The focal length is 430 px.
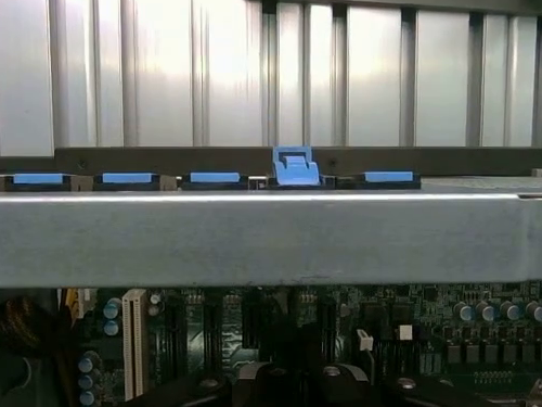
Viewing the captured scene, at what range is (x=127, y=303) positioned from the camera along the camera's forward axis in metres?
0.216

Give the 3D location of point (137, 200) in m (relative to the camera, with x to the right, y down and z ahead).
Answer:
(-0.024, -0.001, 0.077)

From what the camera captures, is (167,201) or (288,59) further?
(288,59)

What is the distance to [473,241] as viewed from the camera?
0.261 feet

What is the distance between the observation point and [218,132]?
24.1 cm

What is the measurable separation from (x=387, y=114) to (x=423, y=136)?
0.024m

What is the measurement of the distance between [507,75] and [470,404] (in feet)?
0.715

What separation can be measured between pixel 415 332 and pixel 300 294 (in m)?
0.062

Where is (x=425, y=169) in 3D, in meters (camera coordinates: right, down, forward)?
(0.085, -0.018, 0.234)

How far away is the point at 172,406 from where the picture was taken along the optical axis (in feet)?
0.290

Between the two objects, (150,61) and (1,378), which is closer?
(1,378)

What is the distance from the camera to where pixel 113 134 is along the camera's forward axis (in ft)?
0.780

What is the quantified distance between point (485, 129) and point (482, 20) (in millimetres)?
63

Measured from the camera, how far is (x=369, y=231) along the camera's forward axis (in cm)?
7.9

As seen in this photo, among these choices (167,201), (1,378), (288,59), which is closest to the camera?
(167,201)

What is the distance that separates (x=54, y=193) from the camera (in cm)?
8.2

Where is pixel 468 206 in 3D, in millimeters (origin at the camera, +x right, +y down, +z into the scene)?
(37, 1, 79)

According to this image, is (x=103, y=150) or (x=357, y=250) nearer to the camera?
(x=357, y=250)

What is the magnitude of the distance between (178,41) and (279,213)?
19.2 cm

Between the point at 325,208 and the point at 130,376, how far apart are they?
186mm

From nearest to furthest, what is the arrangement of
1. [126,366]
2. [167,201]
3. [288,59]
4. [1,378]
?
[167,201], [1,378], [126,366], [288,59]

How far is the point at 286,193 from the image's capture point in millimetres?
81

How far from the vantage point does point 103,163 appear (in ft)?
0.754
